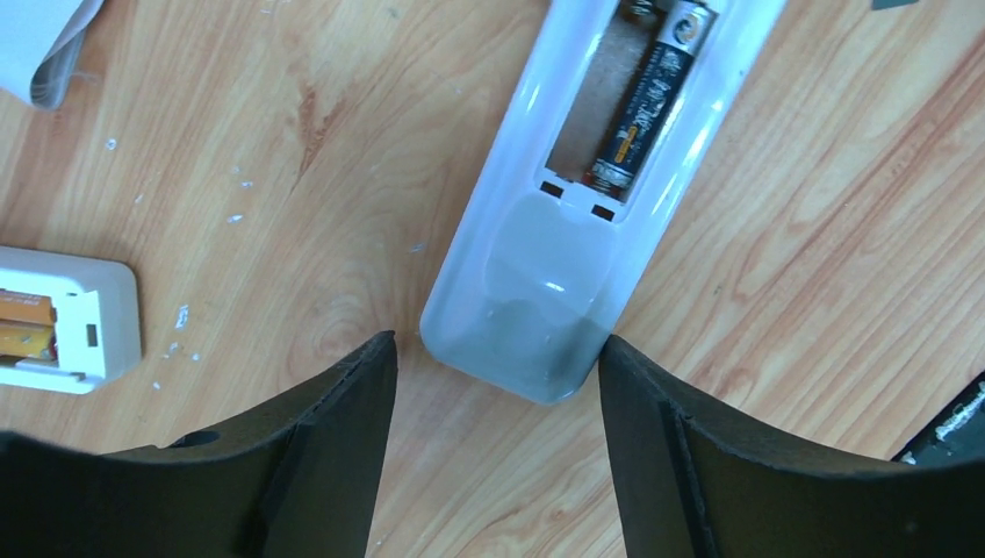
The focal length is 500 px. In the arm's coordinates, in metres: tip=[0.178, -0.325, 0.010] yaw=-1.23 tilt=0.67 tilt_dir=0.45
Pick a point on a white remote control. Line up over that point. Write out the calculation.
White remote control: pixel (546, 314)
Spot straight below the gripper: (496, 342)
Gap right in the picture ≈ 0.014 m
Gap up in the picture ≈ 0.014 m
Picture right, in the arm's axes = (cos(yaw), sin(yaw)) = (cos(-1.23), sin(-1.23)) = (0.334, -0.942)
Picture up, in the arm's axes = (-sin(yaw), cos(yaw)) = (0.942, 0.334)
Move = gap right · picture right + gap up · picture up = 0.014 · (0.334, -0.942) + 0.014 · (0.942, 0.334) = (0.018, -0.009) m
Goal = tip + move = (0.178, -0.325) + (0.018, -0.009) = (0.196, -0.334) m
Distance to move = √(0.018² + (-0.009)²) = 0.02012 m
Lined up before moving (within 0.02 m)? 0.02012 ≥ 0.02, so no
